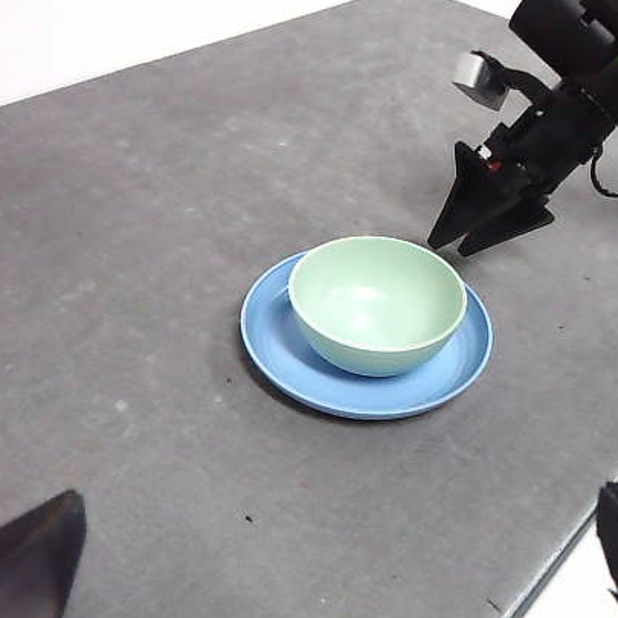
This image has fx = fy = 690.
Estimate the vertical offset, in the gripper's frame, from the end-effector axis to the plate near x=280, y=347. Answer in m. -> 0.124 m down
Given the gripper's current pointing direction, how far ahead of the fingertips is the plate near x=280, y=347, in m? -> 0.400 m
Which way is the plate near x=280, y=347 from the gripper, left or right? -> left
